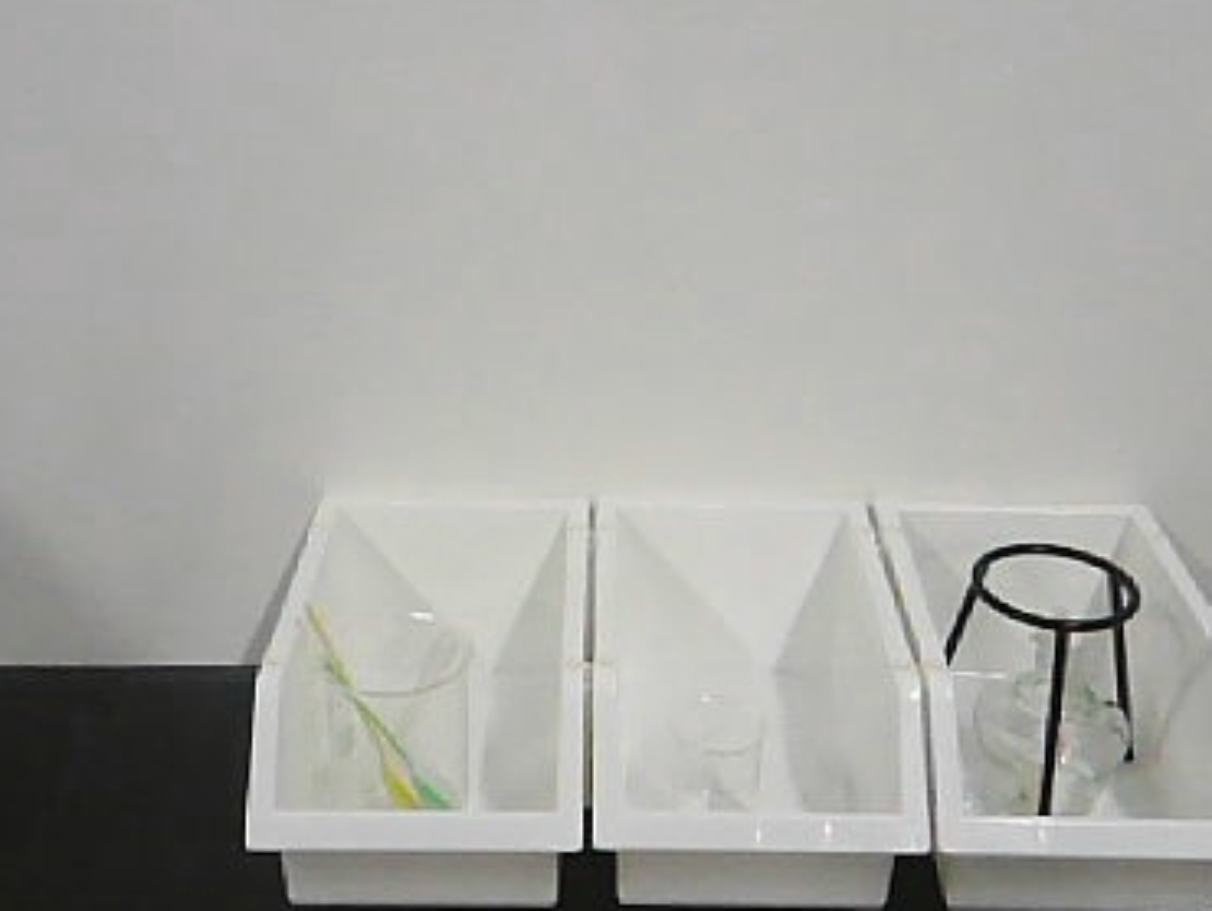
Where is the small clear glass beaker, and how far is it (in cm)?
(712, 755), 86.7 cm
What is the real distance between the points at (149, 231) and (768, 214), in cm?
32.8
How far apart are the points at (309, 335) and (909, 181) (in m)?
0.332
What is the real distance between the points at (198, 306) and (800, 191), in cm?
32.8
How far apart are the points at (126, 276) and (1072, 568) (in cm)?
55.0
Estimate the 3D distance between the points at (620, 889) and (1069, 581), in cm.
32.9
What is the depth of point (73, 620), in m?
0.958
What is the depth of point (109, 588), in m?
0.943
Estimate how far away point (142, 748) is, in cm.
90.6
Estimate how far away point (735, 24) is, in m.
0.812
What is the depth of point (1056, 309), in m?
0.869
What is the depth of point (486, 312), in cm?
87.7
